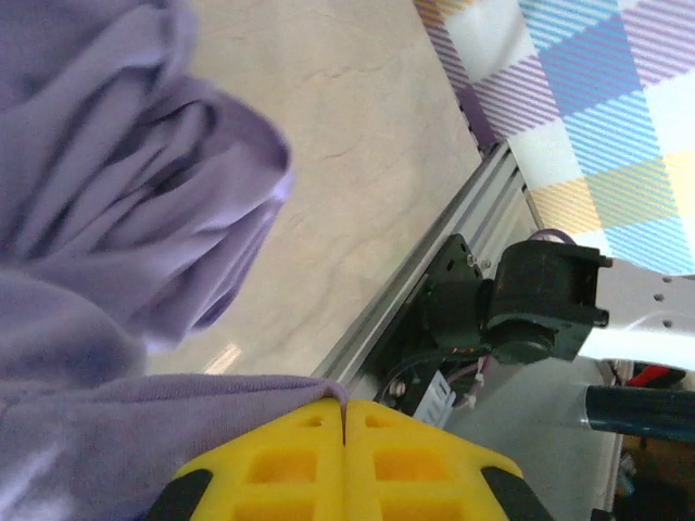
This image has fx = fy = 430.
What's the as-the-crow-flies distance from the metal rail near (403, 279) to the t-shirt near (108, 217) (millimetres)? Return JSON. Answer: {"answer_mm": 264}
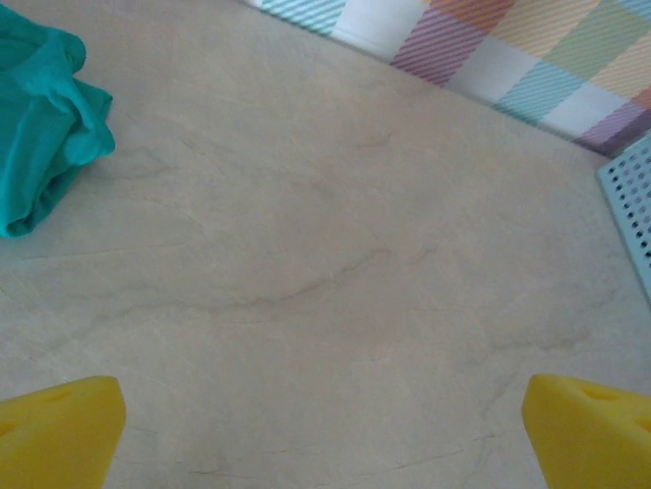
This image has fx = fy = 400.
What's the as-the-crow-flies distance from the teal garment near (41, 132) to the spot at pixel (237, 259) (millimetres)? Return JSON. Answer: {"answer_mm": 152}
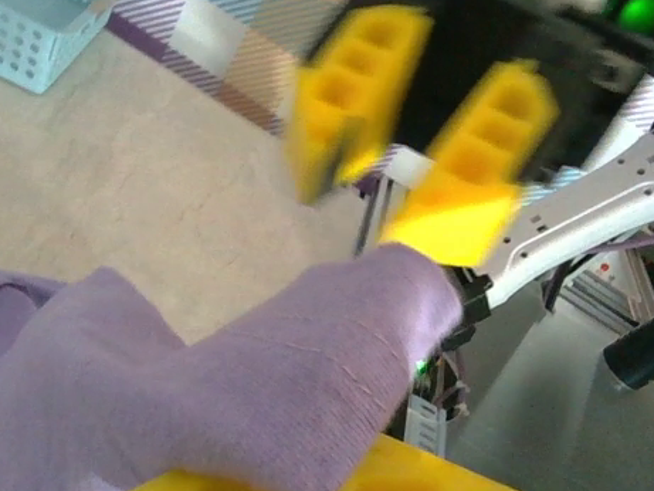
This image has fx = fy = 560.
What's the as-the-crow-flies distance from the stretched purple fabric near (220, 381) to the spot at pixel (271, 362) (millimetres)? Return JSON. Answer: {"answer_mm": 7}
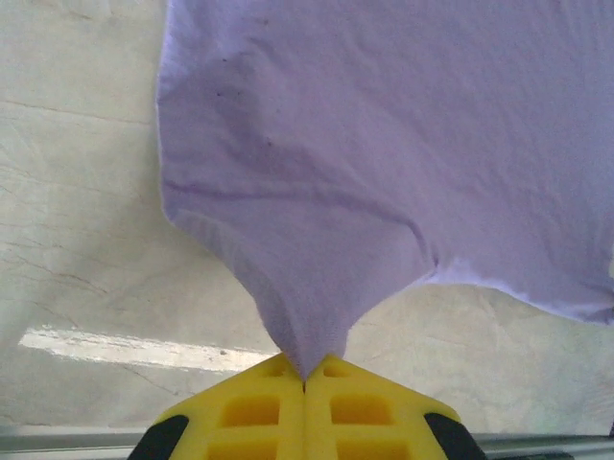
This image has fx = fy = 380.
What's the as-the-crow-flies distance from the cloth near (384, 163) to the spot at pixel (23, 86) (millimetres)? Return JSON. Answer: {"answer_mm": 229}
